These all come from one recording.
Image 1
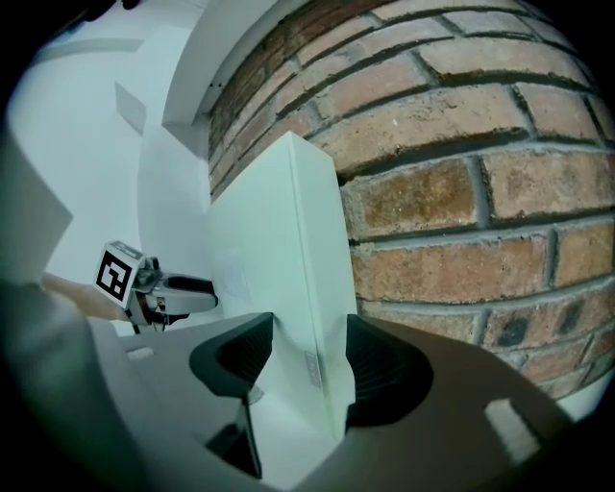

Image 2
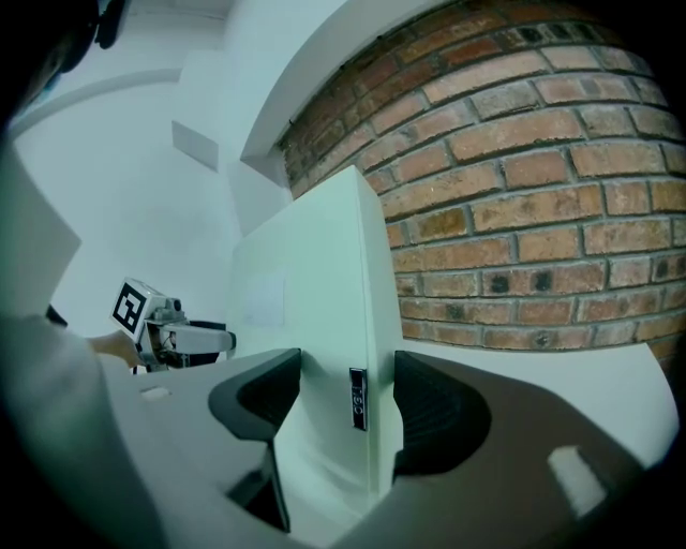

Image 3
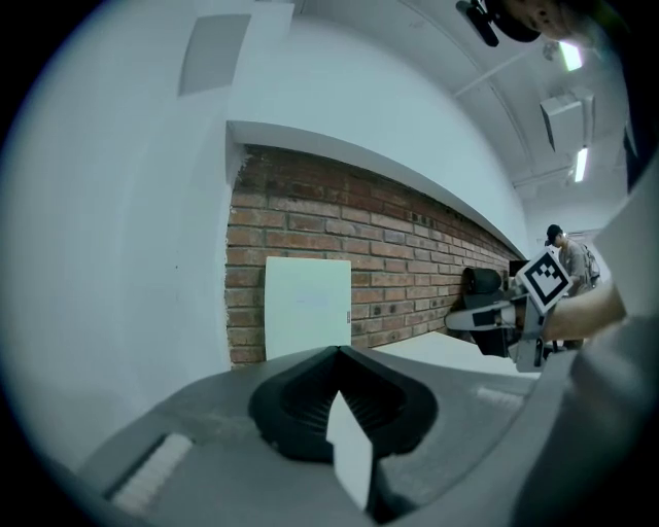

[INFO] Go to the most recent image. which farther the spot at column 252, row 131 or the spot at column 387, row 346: the spot at column 387, row 346
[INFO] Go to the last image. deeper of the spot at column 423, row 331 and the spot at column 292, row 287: the spot at column 423, row 331
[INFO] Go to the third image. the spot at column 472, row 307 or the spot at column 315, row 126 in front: the spot at column 315, row 126
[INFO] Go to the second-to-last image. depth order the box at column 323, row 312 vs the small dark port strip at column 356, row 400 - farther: the box
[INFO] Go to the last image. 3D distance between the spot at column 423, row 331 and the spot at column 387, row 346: 23.7 cm
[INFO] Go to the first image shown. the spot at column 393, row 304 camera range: 11.3 cm
